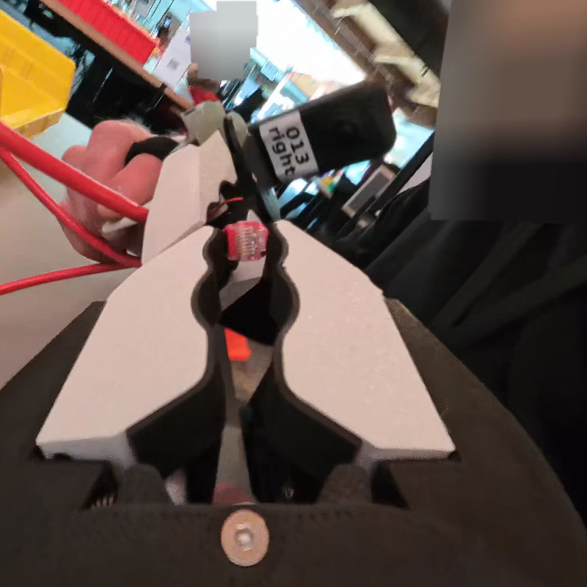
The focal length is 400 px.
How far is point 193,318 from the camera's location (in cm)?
8.6

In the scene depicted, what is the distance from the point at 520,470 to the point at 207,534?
0.047 meters

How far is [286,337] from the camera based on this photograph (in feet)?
0.276

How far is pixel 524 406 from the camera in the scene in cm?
25.1

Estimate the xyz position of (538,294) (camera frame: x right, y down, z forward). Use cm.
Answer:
(14.5, -0.1, 26.3)

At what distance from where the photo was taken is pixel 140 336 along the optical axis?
81 millimetres

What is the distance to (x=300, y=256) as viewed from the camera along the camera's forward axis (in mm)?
109

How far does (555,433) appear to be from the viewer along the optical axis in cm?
23.8

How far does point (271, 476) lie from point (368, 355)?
0.243m

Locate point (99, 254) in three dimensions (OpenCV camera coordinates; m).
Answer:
(-0.116, -0.023, 0.218)

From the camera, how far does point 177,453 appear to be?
0.070 metres

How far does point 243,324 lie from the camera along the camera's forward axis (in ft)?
1.352

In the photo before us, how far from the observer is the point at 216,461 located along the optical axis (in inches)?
10.95

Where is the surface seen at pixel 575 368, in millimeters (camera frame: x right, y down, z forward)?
(150, 39, 241)
